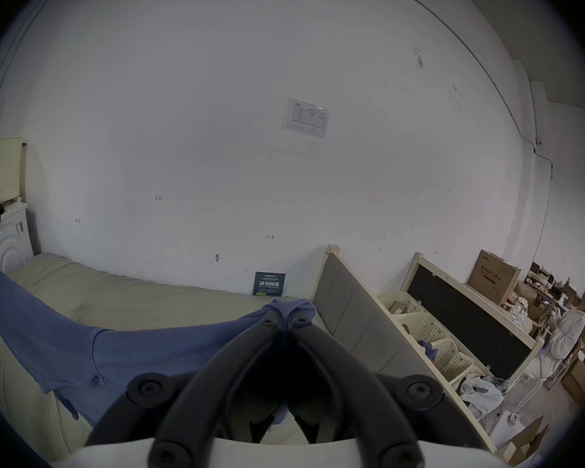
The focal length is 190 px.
Input: How far is the paper sheet located at x=306, y=118 from where the picture was taken?
Output: about 85.0 centimeters
Input: Estimate depth: pixel x=419, y=199.
Output: about 117.8 centimeters
Input: Estimate how far from the lens the headboard located at x=354, y=317 is.
Output: about 69.4 centimeters
Input: How much distance separates the camera from the dark sign located at x=269, y=284?
Output: about 111.0 centimeters
